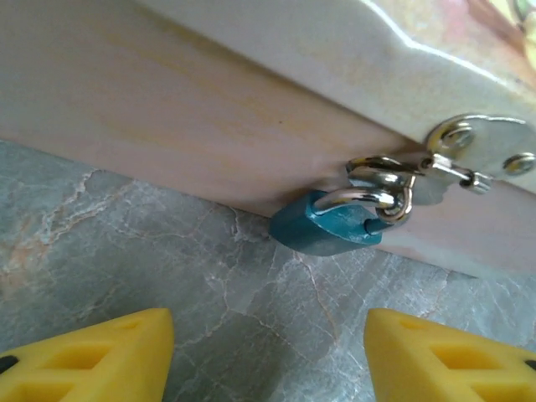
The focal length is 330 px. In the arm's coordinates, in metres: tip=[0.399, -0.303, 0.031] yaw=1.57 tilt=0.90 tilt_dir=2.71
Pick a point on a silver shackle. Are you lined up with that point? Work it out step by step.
Silver shackle: at (377, 191)
Going straight down, the gripper lands at: (246, 323)
Error right in the image ≈ 0.008 m
Error up in the image ≈ 0.028 m
Image right, in the arm's axes = (cos(yaw), sin(yaw)) = (cos(1.57), sin(1.57)) = (0.001, 1.000)
Image up, in the arm's axes = (-sin(yaw), cos(yaw)) = (-1.000, 0.001)
Move = error right × image right + error up × image up = 0.008 × (0.001, 1.000) + 0.028 × (-1.000, 0.001) = (-0.028, 0.008) m
Goal = tip + move = (0.399, -0.303) + (-0.028, 0.008) = (0.371, -0.295) m
Distance to move = √((-0.028)² + 0.008²) = 0.029 m
Lined up (within 0.02 m)? 0.029 ≥ 0.02, so no
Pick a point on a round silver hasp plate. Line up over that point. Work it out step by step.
Round silver hasp plate: at (486, 146)
Going straight down, the gripper lands at: (246, 323)
Error right in the image ≈ 0.012 m
Error up in the image ≈ 0.029 m
Image right, in the arm's axes = (cos(yaw), sin(yaw)) = (cos(1.57), sin(1.57)) = (0.001, 1.000)
Image up, in the arm's axes = (-sin(yaw), cos(yaw)) = (-1.000, 0.001)
Move = error right × image right + error up × image up = 0.012 × (0.001, 1.000) + 0.029 × (-1.000, 0.001) = (-0.029, 0.012) m
Goal = tip + move = (0.399, -0.303) + (-0.029, 0.012) = (0.370, -0.291) m
Distance to move = √((-0.029)² + 0.012²) = 0.031 m
Lined up before moving (within 0.02 m)? 0.031 ≥ 0.02, so no
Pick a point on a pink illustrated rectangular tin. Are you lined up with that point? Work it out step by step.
Pink illustrated rectangular tin: at (209, 100)
Going straight down, the gripper lands at: (246, 323)
Error right in the image ≈ -0.030 m
Error up in the image ≈ 0.041 m
Image right, in the arm's axes = (cos(yaw), sin(yaw)) = (cos(1.57), sin(1.57)) = (0.001, 1.000)
Image up, in the arm's axes = (-sin(yaw), cos(yaw)) = (-1.000, 0.001)
Move = error right × image right + error up × image up = -0.030 × (0.001, 1.000) + 0.041 × (-1.000, 0.001) = (-0.041, -0.030) m
Goal = tip + move = (0.399, -0.303) + (-0.041, -0.030) = (0.358, -0.333) m
Distance to move = √((-0.041)² + (-0.030)²) = 0.051 m
Lined up (within 0.02 m)? 0.051 ≥ 0.02, so no
